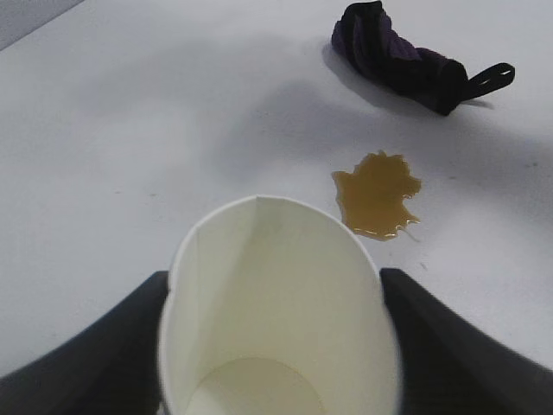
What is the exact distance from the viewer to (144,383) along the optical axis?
9.5 cm

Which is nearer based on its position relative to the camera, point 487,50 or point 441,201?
point 441,201

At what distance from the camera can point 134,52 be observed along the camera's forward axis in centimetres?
32.4

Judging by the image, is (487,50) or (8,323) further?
(487,50)

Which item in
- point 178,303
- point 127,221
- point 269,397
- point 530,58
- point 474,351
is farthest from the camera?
point 530,58

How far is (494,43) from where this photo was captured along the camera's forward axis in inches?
15.22

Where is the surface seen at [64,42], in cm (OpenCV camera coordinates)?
(-15.6, -10.9, 32.2)

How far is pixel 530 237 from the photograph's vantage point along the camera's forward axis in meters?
0.261

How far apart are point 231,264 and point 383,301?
0.063 metres

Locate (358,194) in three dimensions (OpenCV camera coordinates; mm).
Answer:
(45, -1, 265)

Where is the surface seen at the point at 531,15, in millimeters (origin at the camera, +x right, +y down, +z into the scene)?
(235, -169, 423)

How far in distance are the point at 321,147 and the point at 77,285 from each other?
0.527 feet

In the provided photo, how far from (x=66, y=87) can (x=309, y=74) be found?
0.166 meters

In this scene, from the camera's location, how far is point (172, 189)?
25.3 cm

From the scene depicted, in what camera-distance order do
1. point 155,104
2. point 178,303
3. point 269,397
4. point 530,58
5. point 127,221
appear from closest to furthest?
1. point 178,303
2. point 269,397
3. point 127,221
4. point 155,104
5. point 530,58

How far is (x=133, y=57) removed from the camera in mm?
320

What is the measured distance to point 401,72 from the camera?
308 millimetres

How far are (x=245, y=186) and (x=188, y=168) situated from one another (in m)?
0.036

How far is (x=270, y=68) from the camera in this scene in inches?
13.00

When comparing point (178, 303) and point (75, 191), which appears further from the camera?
point (75, 191)

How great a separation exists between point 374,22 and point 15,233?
0.264 meters

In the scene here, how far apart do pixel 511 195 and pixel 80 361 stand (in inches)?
10.64

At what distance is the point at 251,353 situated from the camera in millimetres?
187
